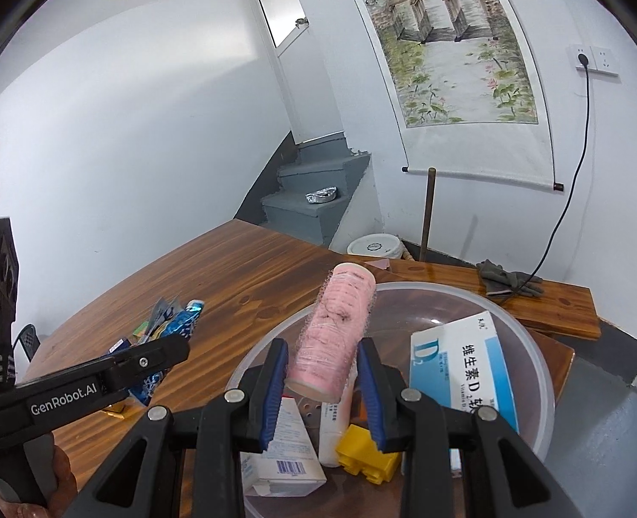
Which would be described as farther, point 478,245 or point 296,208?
point 296,208

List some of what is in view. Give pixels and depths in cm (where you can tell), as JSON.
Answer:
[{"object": "box", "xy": [463, 363], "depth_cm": 13.7}, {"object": "pink roller", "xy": [337, 329], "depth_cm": 11.3}, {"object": "clear bowl", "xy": [535, 372]}]

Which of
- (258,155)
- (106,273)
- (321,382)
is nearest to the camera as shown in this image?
(321,382)

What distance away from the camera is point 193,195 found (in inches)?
69.33

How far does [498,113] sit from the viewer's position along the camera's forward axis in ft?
2.194

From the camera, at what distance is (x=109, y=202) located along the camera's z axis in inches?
55.24

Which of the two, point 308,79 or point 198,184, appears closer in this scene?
point 308,79

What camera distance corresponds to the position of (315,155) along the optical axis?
6.371ft

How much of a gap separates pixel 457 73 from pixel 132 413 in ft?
4.151

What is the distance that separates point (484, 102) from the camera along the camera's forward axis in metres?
0.694

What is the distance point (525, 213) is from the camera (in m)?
0.756

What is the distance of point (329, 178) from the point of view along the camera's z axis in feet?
4.947

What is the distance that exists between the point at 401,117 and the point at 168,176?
156.9cm

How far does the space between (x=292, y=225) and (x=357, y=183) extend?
1.727 ft

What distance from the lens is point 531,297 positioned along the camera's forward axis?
555 millimetres

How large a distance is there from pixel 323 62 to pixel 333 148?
2.041 ft

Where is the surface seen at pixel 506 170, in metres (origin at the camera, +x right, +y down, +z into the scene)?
(0.697, -0.349, 0.757)

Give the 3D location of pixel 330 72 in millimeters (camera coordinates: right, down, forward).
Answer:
(67, -1133, 1298)
